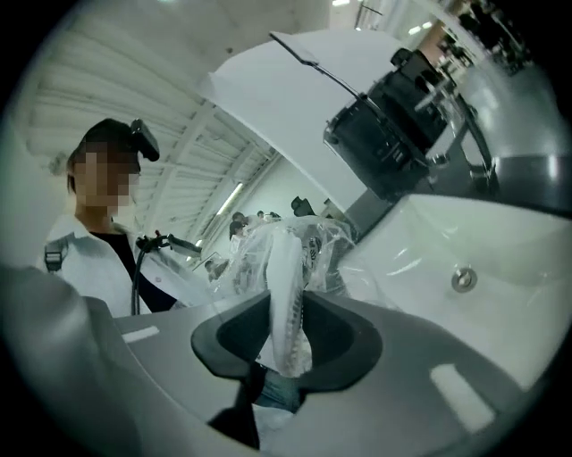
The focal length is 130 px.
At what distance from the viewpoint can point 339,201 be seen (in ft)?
3.090

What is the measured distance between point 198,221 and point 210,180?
1460 millimetres

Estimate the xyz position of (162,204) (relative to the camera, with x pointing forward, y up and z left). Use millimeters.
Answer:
(2003, 435, 2381)

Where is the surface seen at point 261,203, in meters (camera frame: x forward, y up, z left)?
(4.597, 0.858, 0.912)

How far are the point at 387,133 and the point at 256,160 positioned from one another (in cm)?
377.9

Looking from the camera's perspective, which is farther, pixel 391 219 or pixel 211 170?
pixel 211 170

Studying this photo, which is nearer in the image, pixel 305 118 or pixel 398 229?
pixel 398 229

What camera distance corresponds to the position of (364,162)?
1.029 meters

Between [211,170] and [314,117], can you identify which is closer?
[314,117]

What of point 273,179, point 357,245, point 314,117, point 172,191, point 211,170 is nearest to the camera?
point 357,245

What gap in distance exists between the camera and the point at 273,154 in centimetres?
400.3

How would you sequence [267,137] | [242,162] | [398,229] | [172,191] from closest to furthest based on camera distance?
[398,229]
[267,137]
[172,191]
[242,162]

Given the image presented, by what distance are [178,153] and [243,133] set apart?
3.965 ft

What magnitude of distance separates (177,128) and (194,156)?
69.6 centimetres

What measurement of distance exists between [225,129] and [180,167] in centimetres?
107.6

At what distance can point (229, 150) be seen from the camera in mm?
2575

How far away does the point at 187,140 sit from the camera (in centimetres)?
141.5

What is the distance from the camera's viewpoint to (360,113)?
862 mm

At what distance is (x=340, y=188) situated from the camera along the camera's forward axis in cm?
92.1

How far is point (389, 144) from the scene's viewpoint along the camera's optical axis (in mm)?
881

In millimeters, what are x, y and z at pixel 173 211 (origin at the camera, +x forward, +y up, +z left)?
(2468, 350, 2522)

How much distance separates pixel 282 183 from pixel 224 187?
76.66 inches

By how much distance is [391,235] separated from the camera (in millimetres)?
297
